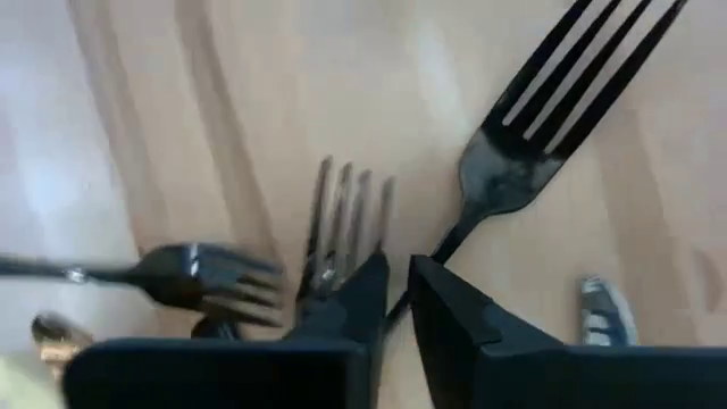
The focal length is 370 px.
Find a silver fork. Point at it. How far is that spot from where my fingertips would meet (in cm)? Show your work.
Where the fingertips would meet: pixel (401, 272), depth ≈ 11.0 cm
Silver fork: pixel (334, 250), depth ≈ 12.0 cm
Forward = object depth − fingertip depth = 12.0 − 11.0 = 1.0 cm
Right of the fingertips ≈ -2.1 cm
Down from the fingertips ≈ -0.5 cm
Total distance = √(forward² + right² + down²) = √(1.0² + (-2.1)² + (-0.5)²) = 2.4 cm
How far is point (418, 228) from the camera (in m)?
0.114
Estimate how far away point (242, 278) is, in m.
0.121
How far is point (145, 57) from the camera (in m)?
0.133
